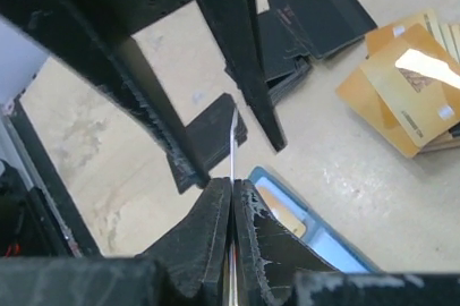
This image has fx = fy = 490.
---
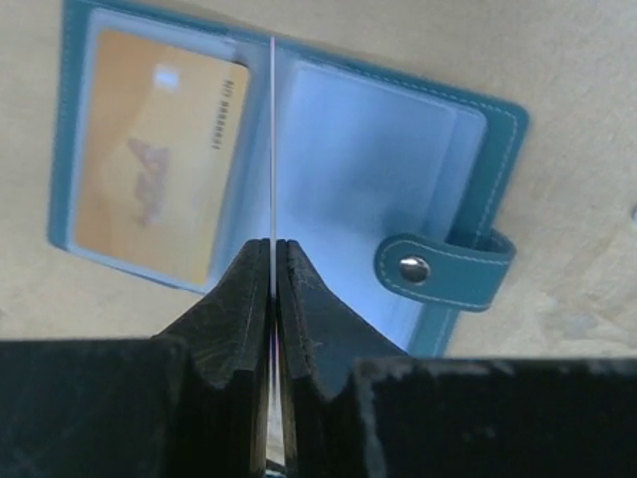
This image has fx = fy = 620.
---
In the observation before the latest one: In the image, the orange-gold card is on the right.
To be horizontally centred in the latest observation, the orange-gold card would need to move right.
